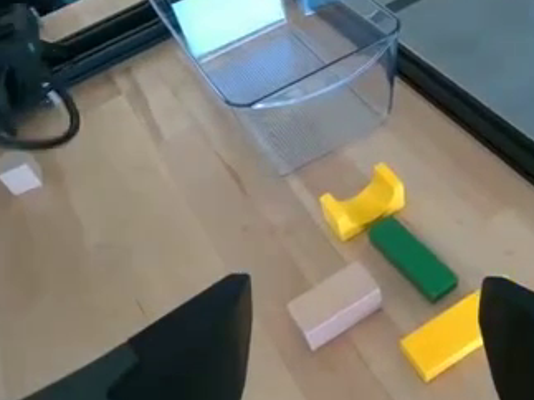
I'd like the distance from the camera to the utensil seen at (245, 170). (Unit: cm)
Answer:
no utensil in this image
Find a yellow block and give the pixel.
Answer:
(442, 339)
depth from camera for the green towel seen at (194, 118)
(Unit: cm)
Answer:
not in this picture
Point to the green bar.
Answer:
(412, 260)
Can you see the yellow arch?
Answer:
yes
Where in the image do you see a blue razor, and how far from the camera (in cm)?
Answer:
not in this picture
